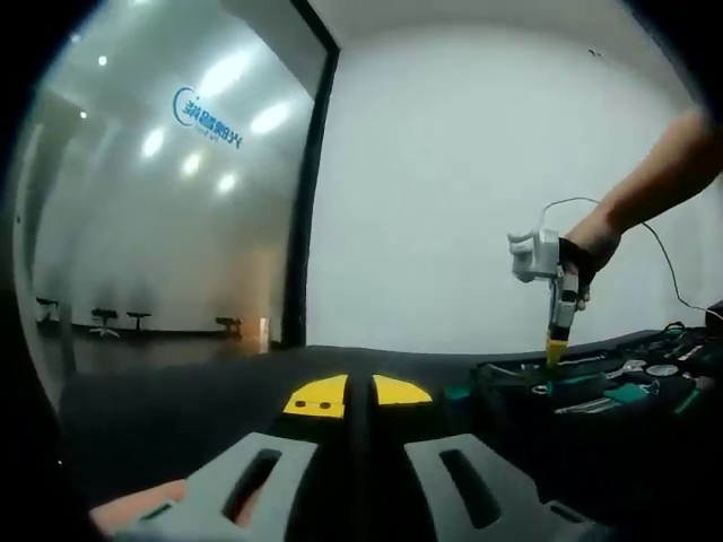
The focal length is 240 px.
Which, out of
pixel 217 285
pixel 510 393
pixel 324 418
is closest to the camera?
pixel 324 418

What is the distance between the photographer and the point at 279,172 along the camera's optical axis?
2.254ft

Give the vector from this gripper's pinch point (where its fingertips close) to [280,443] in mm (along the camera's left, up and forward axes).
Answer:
(24, -3, -68)

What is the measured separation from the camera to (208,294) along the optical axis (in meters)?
0.454

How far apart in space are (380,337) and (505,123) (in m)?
0.828

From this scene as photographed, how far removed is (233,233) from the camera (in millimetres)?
527

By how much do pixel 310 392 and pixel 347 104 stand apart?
1080 mm

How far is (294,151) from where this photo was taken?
0.752 m

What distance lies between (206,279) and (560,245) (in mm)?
647

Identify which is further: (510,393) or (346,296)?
(346,296)

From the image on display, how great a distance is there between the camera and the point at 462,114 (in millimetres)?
663

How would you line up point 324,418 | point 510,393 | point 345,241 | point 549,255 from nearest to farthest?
point 324,418 → point 510,393 → point 549,255 → point 345,241

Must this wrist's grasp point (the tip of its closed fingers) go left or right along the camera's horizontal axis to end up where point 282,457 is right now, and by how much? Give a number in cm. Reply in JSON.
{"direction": "left", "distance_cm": 2.1}

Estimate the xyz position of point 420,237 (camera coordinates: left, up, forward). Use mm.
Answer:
(-156, 95, 665)

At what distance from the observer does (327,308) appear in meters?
0.735

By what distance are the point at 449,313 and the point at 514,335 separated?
200 mm

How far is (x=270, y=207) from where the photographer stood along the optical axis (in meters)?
0.659

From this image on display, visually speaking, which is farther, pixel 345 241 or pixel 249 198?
pixel 345 241

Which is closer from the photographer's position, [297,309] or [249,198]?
[249,198]

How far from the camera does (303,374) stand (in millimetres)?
330

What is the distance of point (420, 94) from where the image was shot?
0.731m

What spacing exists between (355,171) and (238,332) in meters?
0.626

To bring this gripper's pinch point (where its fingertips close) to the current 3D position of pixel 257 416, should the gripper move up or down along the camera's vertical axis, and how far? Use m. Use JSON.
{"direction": "down", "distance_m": 0.078}

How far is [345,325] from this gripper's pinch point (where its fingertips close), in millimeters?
597

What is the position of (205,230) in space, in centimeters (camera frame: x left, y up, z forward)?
(36.1, 9.0, 44.5)

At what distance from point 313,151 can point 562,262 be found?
0.878 m

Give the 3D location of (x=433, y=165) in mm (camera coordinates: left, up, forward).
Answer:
(-212, 332, 679)
